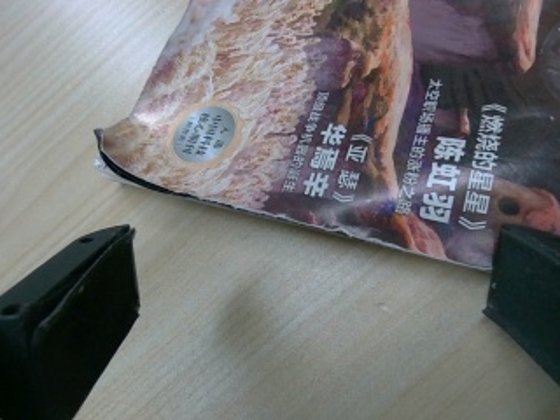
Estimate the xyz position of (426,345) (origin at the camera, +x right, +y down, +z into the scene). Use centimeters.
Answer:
(3.8, 3.5, 9.8)

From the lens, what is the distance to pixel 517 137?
4.02 inches

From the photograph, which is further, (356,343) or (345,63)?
(345,63)

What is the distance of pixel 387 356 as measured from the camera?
100 millimetres

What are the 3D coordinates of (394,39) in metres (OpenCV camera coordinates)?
(0.038, -0.057, 0.125)

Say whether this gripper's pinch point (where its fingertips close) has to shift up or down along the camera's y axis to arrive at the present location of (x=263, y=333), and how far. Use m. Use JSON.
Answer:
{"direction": "down", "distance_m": 0.029}

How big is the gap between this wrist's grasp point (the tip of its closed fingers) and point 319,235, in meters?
0.004

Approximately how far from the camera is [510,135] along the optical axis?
4.05 inches

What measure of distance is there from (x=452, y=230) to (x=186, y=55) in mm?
123

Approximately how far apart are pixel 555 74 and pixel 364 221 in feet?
0.221

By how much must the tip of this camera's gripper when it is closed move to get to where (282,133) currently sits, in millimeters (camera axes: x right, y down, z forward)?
(-9, -33, 14)

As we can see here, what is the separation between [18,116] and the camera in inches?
7.33

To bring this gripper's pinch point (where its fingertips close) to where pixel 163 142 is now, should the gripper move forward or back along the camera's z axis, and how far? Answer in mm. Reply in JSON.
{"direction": "forward", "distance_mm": 30}

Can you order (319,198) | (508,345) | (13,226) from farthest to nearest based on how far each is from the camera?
(13,226), (319,198), (508,345)

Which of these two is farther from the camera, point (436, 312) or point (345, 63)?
point (345, 63)

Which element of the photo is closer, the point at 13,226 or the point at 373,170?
the point at 373,170

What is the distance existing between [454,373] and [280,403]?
4.6cm

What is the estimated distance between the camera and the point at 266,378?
4.24 inches

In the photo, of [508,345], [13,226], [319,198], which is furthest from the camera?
[13,226]

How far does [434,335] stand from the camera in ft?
0.323

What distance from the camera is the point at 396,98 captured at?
11.7 cm

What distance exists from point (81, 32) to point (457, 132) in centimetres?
18.9

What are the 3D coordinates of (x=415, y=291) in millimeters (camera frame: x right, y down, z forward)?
(37, 22, 104)

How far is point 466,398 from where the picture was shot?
0.092 meters

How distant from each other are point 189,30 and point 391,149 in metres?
0.105

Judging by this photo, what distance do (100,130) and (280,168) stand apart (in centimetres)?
8.6

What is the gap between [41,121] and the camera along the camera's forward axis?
179 mm
